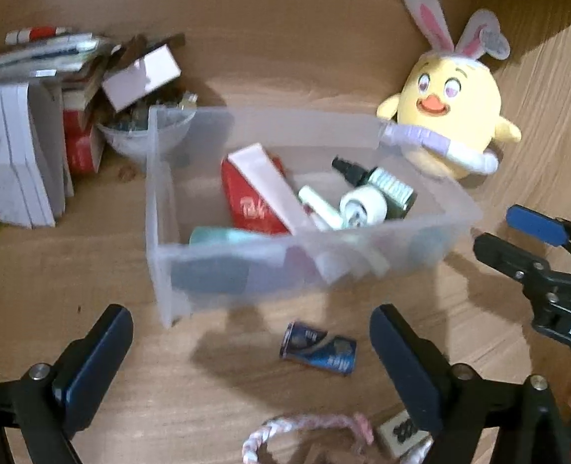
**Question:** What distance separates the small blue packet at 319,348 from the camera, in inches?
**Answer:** 7.5 inches from the camera.

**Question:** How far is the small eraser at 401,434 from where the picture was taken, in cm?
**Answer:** Roughly 14.5 centimeters.

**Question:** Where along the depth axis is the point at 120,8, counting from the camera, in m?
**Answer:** Around 0.225 meters.

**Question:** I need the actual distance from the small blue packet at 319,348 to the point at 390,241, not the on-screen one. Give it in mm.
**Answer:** Somewhere around 84 millimeters.

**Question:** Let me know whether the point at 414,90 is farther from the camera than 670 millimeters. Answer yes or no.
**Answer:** No

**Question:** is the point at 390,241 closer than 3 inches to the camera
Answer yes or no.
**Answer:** No

